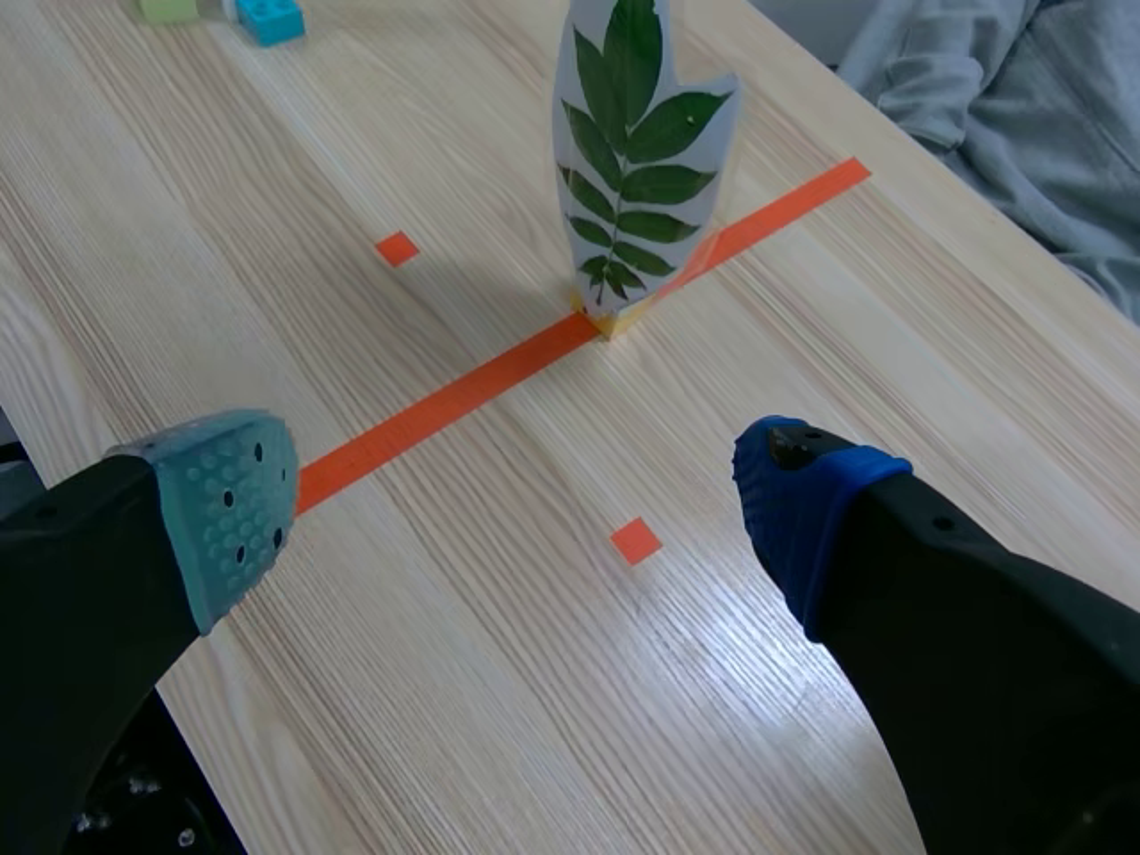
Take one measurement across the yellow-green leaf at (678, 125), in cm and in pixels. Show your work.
Actual size ≈ 1.9 cm
Edges: (658, 105), (693, 141)
Size in pixels = sqrt((693 - 658)^2 + (141 - 105)^2) = 50 px
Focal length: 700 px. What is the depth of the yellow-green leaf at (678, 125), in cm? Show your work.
Depth = focal length * actual size / size in pixels = 700 * 1.9 / 50 = 26.6 cm
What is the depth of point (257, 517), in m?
0.109
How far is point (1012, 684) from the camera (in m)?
0.070
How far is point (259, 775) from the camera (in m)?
0.278
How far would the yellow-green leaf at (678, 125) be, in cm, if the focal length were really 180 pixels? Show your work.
Depth = focal length * actual size / size in pixels = 180 * 1.9 / 50 = 6.8 cm
